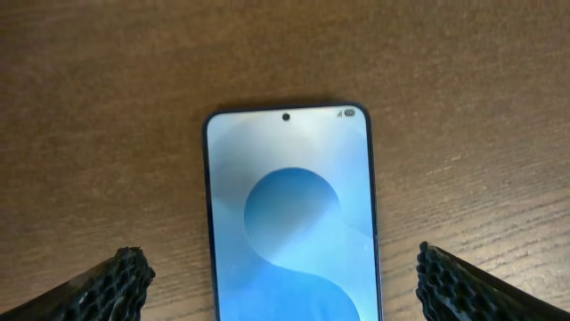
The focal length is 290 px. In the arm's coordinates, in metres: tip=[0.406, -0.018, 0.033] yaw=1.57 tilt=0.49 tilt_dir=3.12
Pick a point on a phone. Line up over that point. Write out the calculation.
Phone: at (289, 205)
Where the gripper would land: (282, 240)
Offset right in the picture ≈ 0.003 m
Offset up in the picture ≈ 0.016 m
Picture right, in the arm's axes = (cos(yaw), sin(yaw)) = (cos(1.57), sin(1.57)) = (0.001, 1.000)
Picture up, in the arm's axes = (-sin(yaw), cos(yaw)) = (-1.000, 0.001)
Move = offset right · picture right + offset up · picture up = 0.003 · (0.001, 1.000) + 0.016 · (-1.000, 0.001) = (-0.016, 0.003) m
Target = tip + move = (0.406, -0.018) + (-0.016, 0.003) = (0.390, -0.015) m
Distance to move = √((-0.016)² + 0.003²) = 0.016 m
Lined up to begin with (within 0.02 m)? 0.016 < 0.02, so yes
